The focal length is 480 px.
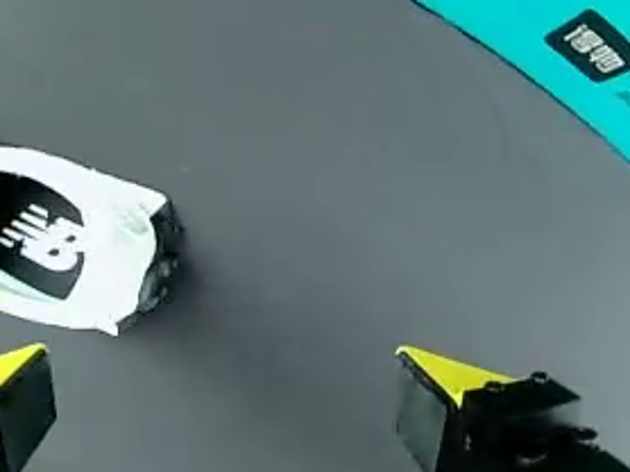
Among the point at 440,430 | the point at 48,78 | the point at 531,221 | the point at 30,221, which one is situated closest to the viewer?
the point at 440,430

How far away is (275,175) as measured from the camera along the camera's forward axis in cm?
29.8

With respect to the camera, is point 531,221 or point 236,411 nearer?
point 236,411

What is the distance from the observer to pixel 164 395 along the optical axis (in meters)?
0.286

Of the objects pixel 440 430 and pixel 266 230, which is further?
pixel 266 230

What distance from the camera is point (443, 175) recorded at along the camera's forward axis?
0.320 meters

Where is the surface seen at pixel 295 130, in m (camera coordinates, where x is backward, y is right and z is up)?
(-0.300, -0.012, 0.067)

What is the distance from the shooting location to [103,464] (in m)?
0.279

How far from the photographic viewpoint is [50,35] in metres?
0.266

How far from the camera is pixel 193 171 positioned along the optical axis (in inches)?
11.33

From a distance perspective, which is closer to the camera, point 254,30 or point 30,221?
point 30,221

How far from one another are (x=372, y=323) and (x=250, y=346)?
3.19 inches

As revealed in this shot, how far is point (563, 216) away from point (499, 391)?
0.305m

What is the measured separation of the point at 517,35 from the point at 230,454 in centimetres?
34.7

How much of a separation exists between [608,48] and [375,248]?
0.208 meters

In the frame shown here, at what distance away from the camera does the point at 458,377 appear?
0.321 feet

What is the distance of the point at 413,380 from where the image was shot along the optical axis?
10.9cm

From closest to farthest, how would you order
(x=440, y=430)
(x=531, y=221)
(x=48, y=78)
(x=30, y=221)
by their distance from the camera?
(x=440, y=430), (x=30, y=221), (x=48, y=78), (x=531, y=221)

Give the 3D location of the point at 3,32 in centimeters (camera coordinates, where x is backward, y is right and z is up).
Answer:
(-25.9, -21.5, 14.1)

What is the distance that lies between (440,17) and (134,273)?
0.277 metres

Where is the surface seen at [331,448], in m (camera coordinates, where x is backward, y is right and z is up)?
(-0.309, 0.017, -0.147)

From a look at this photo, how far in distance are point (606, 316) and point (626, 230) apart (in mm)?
75

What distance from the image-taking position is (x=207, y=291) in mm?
291
